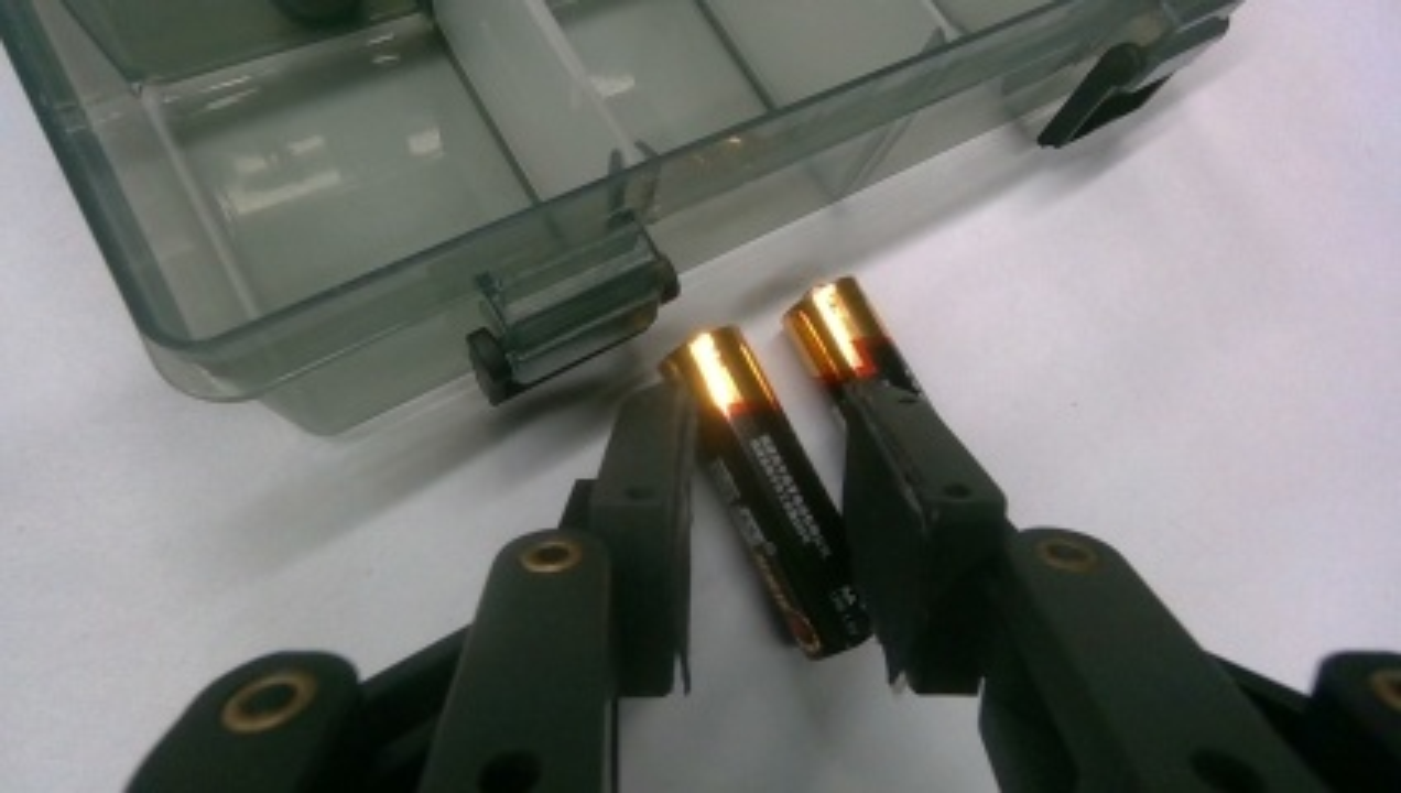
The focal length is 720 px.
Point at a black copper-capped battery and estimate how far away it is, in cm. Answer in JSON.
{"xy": [768, 497], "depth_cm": 9.5}
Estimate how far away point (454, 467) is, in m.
0.11
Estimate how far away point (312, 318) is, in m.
0.07
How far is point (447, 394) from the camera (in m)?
0.11
